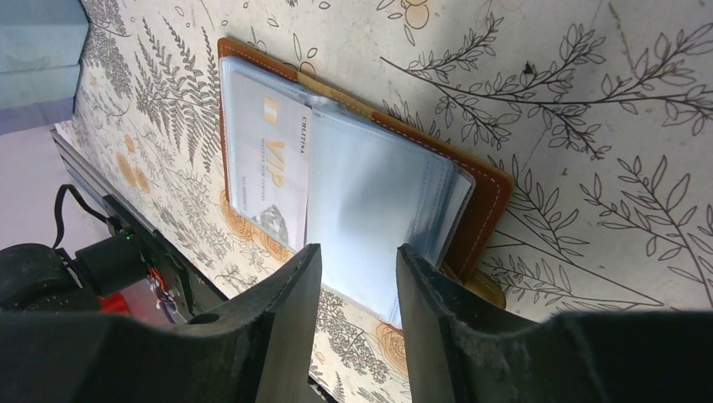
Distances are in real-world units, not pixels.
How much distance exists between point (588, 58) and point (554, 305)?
0.080 m

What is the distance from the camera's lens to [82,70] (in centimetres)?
35.4

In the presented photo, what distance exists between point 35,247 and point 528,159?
1.547 feet

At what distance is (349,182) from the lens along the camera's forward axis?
0.154 meters

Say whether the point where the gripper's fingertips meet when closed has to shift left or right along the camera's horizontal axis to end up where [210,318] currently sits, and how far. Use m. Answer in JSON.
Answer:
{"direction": "left", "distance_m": 0.030}

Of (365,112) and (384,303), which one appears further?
(384,303)

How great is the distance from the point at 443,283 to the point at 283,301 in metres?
0.043

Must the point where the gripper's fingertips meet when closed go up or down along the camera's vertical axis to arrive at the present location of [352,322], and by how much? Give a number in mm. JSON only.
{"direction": "down", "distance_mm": 51}

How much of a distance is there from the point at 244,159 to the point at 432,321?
15.4cm

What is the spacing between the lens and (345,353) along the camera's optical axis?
0.235 metres

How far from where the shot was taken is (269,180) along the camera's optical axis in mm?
191

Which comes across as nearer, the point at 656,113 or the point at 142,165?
the point at 656,113

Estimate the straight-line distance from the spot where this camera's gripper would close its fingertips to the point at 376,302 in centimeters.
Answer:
4.0

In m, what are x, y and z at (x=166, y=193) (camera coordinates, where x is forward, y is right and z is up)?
(0.334, -0.178, 0.011)

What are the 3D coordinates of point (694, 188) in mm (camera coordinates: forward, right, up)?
(88, 82, 4)

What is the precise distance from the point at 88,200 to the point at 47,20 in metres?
0.388

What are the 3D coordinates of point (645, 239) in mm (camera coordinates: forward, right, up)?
(100, 79, -9)

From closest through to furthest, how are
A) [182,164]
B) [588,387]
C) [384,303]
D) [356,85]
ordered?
[588,387], [356,85], [384,303], [182,164]

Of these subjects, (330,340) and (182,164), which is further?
(182,164)

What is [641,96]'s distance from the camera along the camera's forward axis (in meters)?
0.088

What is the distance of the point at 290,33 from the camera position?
0.155 meters

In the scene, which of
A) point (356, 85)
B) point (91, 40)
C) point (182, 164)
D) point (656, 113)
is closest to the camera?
point (656, 113)

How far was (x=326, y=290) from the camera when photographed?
8.63 inches

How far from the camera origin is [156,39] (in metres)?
0.233

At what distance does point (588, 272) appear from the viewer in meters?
0.113

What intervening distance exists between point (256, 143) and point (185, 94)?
0.298 ft

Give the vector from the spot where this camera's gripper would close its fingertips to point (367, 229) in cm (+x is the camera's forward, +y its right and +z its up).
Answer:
(0.9, 0.4, 0.8)
